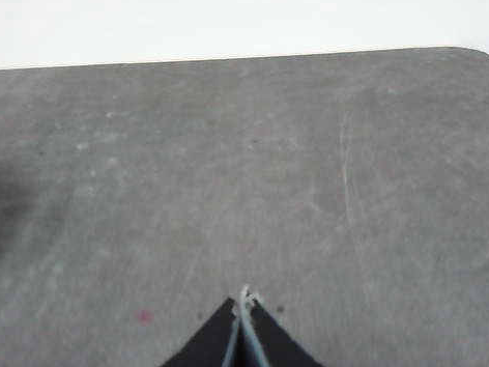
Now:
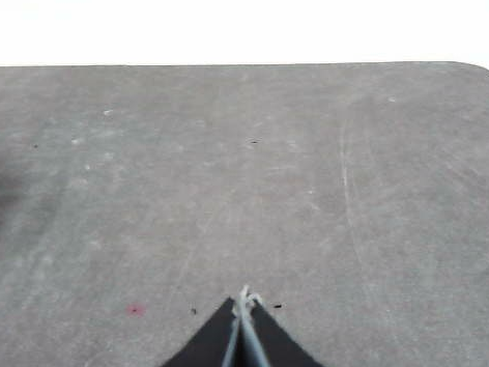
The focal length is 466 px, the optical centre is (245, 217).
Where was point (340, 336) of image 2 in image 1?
[340, 337]
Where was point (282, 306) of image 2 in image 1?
[284, 308]
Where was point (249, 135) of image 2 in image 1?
[250, 134]
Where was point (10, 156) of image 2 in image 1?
[18, 164]
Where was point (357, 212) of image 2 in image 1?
[357, 210]
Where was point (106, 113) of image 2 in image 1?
[108, 116]
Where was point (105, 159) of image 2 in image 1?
[109, 164]
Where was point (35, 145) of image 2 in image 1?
[41, 152]
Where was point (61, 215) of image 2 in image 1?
[69, 223]
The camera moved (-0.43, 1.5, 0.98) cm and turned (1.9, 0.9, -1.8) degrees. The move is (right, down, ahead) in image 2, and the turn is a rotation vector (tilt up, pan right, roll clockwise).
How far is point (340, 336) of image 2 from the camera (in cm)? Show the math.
Same point in image 1: (340, 337)
Lens distortion: small
Without the rotation = (340, 337) rotated by (-1.9, -0.9, 1.8) degrees = (329, 356)
Shift in y = 356 - 336 = 20 px
Pixels from centre = 356 - 217 = 139 px
Depth = (focal length * move down - pixels from centre * move ahead) / shift = (466 * 1.5 - 139 * 0.98) / 20 = (699 - 136.22) / 20 = 562.78 / 20 = 28.1 cm
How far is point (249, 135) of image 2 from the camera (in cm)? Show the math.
Same point in image 1: (250, 134)
Lens distortion: small
Without the rotation = (250, 134) rotated by (-1.9, -0.9, 1.8) degrees = (245, 150)
Shift in y = 150 - 135 = 15 px
Pixels from centre = 150 - 217 = -67 px
Depth = (focal length * move down - pixels from centre * move ahead) / shift = (466 * 1.5 - (-67) * 0.98) / 15 = (699 - (-65.66)) / 15 = 764.66 / 15 = 51.0 cm
